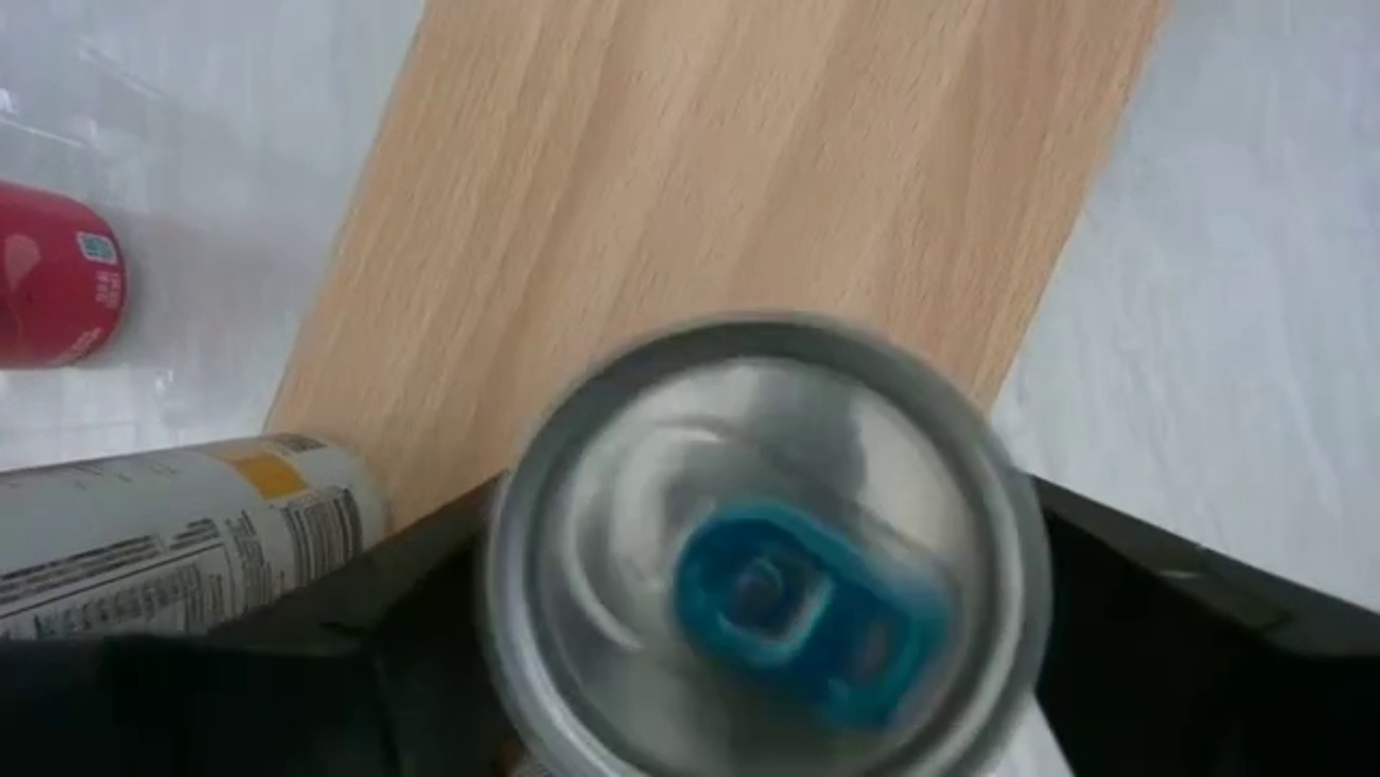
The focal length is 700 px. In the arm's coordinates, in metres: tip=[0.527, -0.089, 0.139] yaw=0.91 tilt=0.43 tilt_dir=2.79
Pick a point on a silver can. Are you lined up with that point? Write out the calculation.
Silver can: pixel (768, 553)
Spot straight below the gripper: (756, 503)
Gap right in the image ~ 0.002 m
Gap up in the image ~ -0.001 m
Image right, in the arm's axes = (cos(yaw), sin(yaw)) = (cos(0.91), sin(0.91)) = (0.614, 0.790)
Image up, in the arm's axes = (-sin(yaw), cos(yaw)) = (-0.790, 0.614)
Move = gap right * image right + gap up * image up = 0.002 * (0.614, 0.790) + (-0.001) * (-0.790, 0.614) = (0.002, 0.001) m
Goal = tip + move = (0.527, -0.089) + (0.002, 0.001) = (0.529, -0.088) m
Distance to move = sqrt(0.002**2 + 0.001**2) = 0.002 m
Lined up (within 0.02 m)? 0.002 < 0.02, so yes
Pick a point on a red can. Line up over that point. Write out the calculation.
Red can: pixel (59, 249)
Spot straight below the gripper: (756, 503)
Gap right in the image ~ -0.232 m
Gap up in the image ~ 0.068 m
Image right, in the arm's axes = (cos(yaw), sin(yaw)) = (cos(0.91), sin(0.91)) = (0.614, 0.790)
Image up, in the arm's axes = (-sin(yaw), cos(yaw)) = (-0.790, 0.614)
Move = gap right * image right + gap up * image up = -0.232 * (0.614, 0.790) + 0.068 * (-0.790, 0.614) = (-0.196, -0.142) m
Goal = tip + move = (0.527, -0.089) + (-0.196, -0.142) = (0.331, -0.231) m
Distance to move = sqrt((-0.196)**2 + (-0.142)**2) = 0.242 m
Lined up before moving (within 0.02 m)? 0.242 >= 0.02, so no
